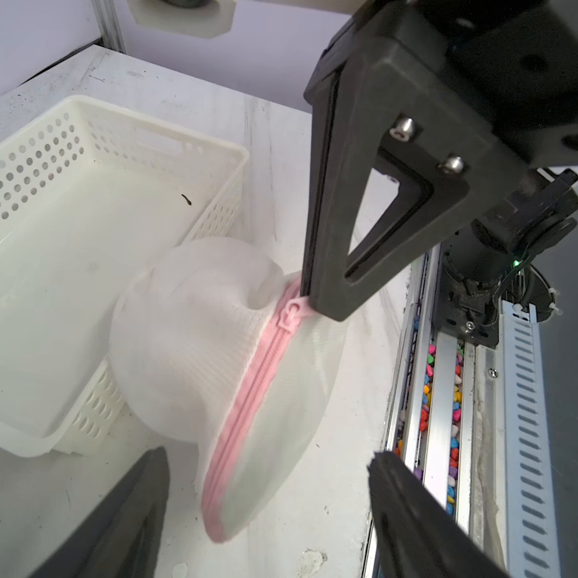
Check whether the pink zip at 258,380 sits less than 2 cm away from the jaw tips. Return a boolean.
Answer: false
